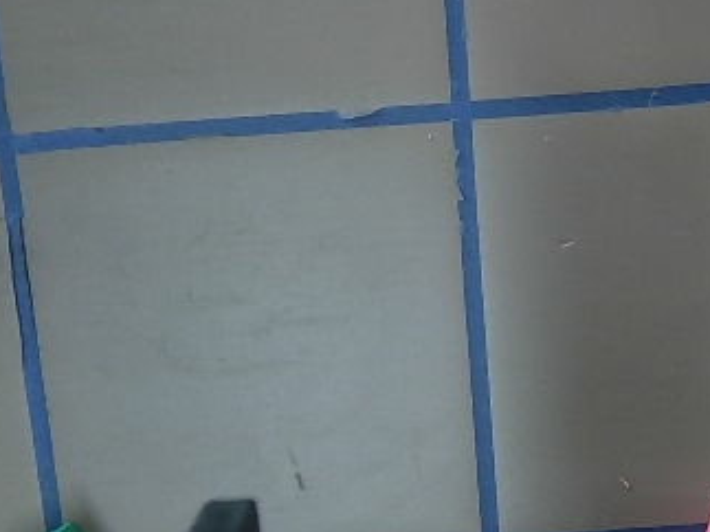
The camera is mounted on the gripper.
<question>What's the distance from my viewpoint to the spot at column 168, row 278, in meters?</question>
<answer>0.562 meters.</answer>
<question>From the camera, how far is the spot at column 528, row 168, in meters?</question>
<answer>0.526 meters.</answer>
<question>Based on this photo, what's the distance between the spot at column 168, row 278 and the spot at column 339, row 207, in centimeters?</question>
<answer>9.9 centimeters.</answer>
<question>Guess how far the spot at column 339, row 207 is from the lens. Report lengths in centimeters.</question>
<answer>54.3 centimeters.</answer>
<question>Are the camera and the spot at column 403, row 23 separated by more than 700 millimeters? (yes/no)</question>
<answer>No.</answer>
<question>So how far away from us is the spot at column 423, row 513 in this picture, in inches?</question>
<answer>22.2 inches.</answer>
